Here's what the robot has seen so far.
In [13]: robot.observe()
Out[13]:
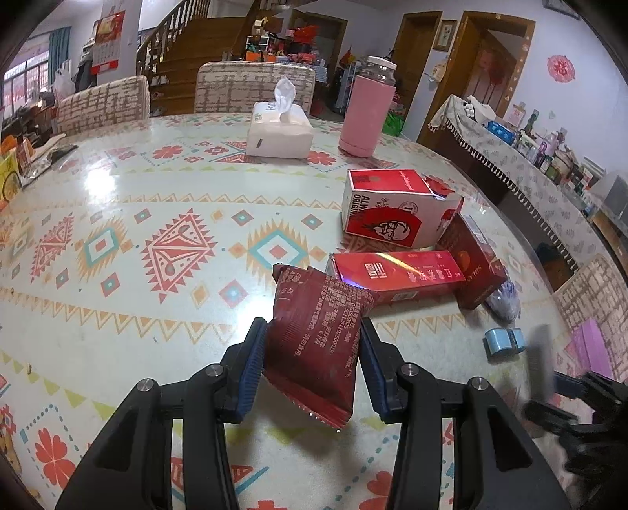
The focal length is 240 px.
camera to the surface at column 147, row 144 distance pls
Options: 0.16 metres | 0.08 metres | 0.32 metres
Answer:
0.32 metres
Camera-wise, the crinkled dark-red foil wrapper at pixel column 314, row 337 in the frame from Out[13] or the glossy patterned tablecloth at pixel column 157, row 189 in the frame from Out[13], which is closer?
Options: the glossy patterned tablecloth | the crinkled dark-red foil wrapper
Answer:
the crinkled dark-red foil wrapper
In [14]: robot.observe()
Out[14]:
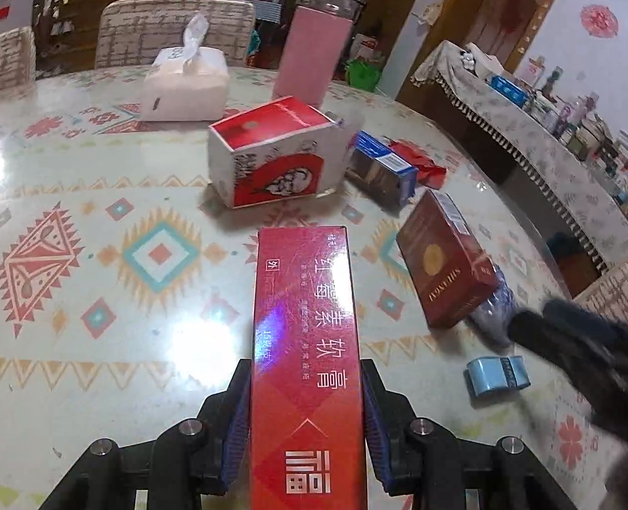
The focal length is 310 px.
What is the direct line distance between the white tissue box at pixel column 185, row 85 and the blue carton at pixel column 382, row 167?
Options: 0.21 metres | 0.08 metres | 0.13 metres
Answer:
0.21 metres
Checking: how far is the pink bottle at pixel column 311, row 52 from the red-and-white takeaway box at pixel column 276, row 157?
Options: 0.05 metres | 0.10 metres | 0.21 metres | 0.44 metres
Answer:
0.21 metres
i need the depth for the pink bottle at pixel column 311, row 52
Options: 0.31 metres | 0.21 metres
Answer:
0.31 metres
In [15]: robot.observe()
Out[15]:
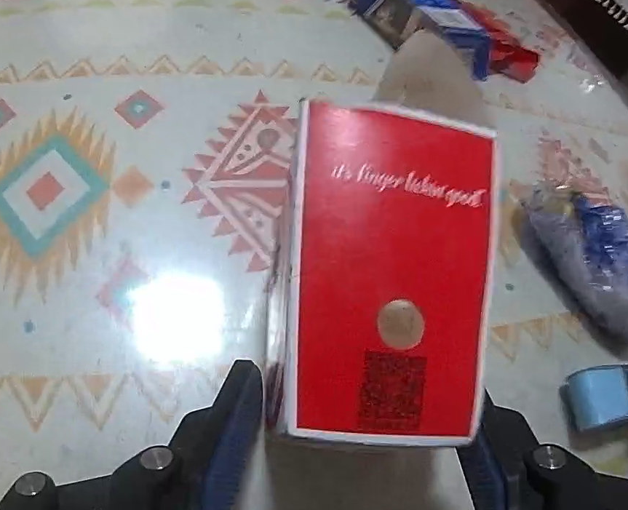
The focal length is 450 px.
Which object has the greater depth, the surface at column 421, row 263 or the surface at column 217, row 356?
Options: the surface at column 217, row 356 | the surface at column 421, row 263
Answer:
the surface at column 217, row 356
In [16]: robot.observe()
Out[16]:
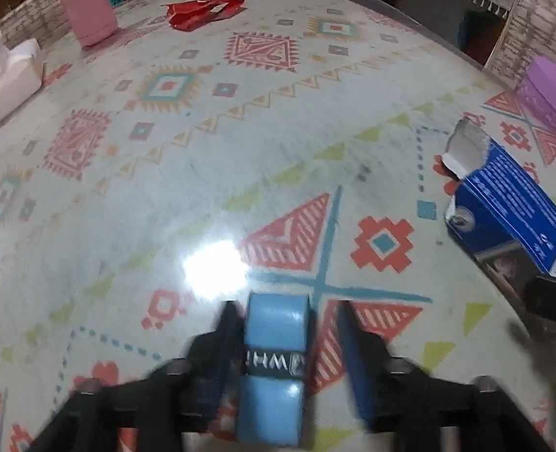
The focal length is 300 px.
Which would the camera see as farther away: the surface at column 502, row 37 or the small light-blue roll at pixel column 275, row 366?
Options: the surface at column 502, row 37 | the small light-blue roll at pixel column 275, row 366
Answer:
the surface at column 502, row 37
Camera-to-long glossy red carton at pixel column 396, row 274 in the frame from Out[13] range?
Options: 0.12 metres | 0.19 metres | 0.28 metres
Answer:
0.19 metres
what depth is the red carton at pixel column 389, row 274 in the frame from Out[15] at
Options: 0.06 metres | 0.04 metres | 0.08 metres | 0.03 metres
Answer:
0.08 metres
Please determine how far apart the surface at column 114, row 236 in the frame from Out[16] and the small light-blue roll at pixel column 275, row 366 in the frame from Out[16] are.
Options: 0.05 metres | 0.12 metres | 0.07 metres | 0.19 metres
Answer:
0.12 metres
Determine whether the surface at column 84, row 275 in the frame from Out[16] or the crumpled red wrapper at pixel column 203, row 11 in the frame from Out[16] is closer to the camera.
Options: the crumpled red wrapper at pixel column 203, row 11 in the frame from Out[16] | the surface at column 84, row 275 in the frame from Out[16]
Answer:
the surface at column 84, row 275 in the frame from Out[16]
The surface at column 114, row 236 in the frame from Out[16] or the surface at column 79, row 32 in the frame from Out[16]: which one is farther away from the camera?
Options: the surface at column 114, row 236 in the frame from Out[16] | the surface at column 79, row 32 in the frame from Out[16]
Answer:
the surface at column 79, row 32 in the frame from Out[16]
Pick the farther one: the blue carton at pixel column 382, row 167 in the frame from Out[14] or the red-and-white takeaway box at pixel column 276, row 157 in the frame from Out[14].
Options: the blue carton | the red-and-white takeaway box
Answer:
the blue carton
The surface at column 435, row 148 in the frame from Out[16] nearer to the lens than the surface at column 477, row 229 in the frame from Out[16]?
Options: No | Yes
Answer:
No
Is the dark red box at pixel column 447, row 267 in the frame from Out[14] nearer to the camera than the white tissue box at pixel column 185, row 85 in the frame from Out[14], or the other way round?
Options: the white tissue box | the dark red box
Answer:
the dark red box
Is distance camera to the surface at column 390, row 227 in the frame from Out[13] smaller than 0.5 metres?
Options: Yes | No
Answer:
Yes
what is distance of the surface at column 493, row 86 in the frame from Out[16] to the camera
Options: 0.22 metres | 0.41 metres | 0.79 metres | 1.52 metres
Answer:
0.22 metres
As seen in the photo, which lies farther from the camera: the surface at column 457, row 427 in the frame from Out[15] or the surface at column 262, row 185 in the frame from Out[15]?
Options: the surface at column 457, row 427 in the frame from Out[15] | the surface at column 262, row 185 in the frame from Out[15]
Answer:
the surface at column 262, row 185 in the frame from Out[15]
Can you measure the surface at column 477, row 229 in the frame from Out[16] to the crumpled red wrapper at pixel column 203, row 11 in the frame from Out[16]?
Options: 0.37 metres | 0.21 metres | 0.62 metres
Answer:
0.37 metres
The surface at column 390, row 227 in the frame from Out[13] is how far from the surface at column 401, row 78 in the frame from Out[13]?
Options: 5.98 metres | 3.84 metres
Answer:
3.84 metres
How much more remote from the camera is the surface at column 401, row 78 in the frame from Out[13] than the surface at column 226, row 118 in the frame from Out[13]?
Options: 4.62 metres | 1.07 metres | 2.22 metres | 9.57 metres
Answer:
2.22 metres
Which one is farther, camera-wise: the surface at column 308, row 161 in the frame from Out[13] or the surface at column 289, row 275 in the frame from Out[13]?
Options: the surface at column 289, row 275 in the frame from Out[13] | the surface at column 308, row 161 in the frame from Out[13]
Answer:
the surface at column 308, row 161 in the frame from Out[13]
